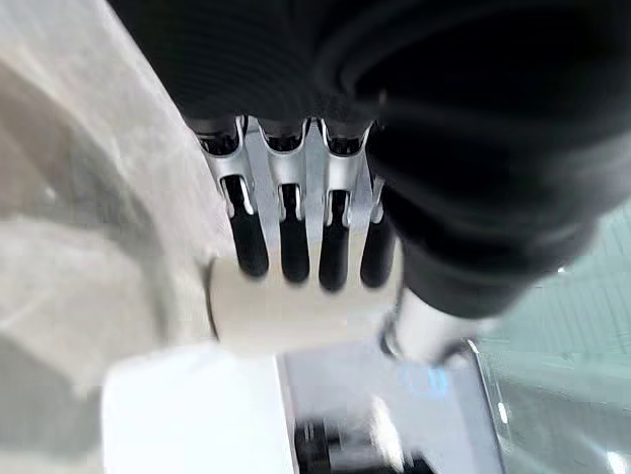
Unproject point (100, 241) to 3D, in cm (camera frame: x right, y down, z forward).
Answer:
(-8.2, 0.2, 12.5)

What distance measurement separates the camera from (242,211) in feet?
0.466

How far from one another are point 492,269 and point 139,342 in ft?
0.459

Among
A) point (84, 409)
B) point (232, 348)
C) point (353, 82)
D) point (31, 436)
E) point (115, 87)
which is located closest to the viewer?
point (353, 82)

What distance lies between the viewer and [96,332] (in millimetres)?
114

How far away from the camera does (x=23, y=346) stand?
8.5 centimetres

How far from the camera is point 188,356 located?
17.9 cm

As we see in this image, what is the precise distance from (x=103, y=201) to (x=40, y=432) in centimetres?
8.2

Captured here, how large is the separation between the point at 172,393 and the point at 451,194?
0.160 meters

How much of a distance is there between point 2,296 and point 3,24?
0.081 meters

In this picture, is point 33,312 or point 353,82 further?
point 33,312

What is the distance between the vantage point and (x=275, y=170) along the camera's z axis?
14.0 centimetres

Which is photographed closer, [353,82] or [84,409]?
[353,82]

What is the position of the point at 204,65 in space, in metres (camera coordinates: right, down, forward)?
(-0.022, -0.034, 0.066)

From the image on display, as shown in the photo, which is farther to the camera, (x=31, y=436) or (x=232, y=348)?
(x=232, y=348)

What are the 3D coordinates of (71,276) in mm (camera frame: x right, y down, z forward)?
(-81, 13, 107)

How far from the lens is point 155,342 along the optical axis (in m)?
0.149

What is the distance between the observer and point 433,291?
0.092m

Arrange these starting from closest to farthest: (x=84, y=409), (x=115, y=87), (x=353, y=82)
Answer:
(x=353, y=82) < (x=84, y=409) < (x=115, y=87)

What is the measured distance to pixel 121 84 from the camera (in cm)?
15.7

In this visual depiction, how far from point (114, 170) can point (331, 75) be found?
11.9 cm

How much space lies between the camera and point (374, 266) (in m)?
0.158

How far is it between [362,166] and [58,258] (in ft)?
0.359
